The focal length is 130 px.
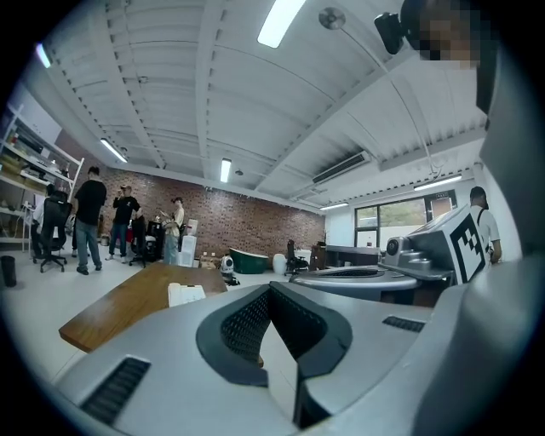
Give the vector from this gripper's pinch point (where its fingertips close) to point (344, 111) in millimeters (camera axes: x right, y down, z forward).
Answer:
(906, -1371, 1114)

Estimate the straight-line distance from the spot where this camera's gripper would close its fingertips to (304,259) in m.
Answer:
4.12

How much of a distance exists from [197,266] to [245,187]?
2.81m

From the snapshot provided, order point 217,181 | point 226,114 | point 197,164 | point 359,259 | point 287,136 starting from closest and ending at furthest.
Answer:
point 359,259, point 226,114, point 287,136, point 197,164, point 217,181

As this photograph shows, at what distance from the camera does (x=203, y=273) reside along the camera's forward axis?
0.90m

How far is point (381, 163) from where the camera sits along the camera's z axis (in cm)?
211.8

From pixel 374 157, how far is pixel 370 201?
91.31 inches

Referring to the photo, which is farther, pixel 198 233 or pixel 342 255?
pixel 198 233

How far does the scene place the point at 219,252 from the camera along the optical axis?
352.2cm

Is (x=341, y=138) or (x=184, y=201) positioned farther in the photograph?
(x=184, y=201)

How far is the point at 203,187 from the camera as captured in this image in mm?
3567

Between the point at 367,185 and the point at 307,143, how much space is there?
8.010ft

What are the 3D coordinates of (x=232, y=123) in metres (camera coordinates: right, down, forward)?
(-0.639, -1.543, 1.800)

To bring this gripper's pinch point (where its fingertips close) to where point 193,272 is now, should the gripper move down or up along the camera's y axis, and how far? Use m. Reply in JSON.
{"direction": "down", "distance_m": 0.387}

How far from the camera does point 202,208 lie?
349.3 cm

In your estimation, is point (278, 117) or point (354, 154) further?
point (354, 154)

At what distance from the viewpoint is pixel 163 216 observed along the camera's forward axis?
299.9 centimetres

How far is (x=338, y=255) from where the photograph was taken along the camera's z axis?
1.59 meters

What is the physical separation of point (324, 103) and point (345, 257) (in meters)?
2.06

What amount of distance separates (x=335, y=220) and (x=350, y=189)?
168.3 cm

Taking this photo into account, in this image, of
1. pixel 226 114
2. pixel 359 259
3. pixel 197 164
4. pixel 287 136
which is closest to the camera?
pixel 359 259

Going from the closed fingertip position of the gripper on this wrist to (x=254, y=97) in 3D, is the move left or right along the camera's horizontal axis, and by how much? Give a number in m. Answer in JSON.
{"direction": "left", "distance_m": 0.240}

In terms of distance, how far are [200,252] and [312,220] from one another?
4184 millimetres

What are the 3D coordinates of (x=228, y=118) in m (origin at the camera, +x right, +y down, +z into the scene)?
(-0.687, -1.563, 1.708)

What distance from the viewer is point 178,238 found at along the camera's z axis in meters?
2.43

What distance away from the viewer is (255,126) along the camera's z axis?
186.2 centimetres

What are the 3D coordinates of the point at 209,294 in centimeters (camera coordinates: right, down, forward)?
(-34.5, 43.0, 60.6)
